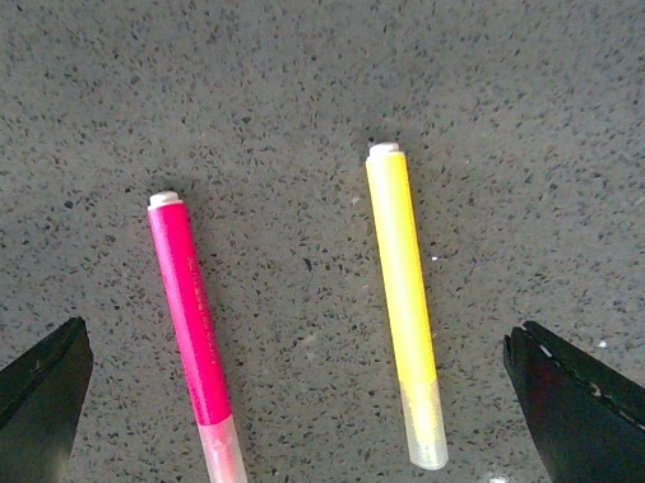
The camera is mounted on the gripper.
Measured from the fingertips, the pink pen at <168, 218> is 11.0 centimetres away.
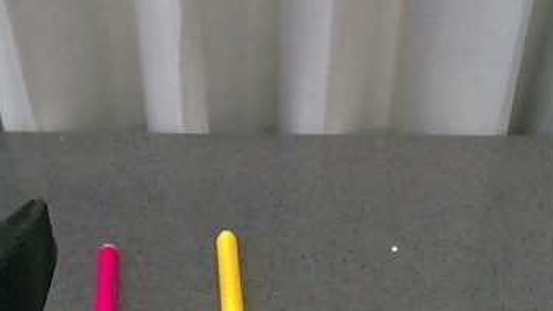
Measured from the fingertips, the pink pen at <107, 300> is 38.3 centimetres away.
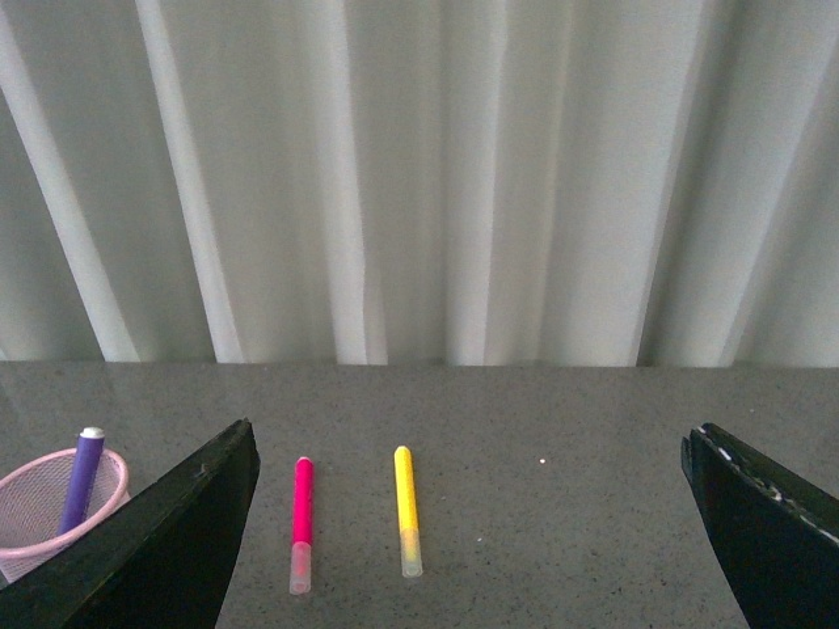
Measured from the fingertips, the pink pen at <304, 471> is 40.9 centimetres away.
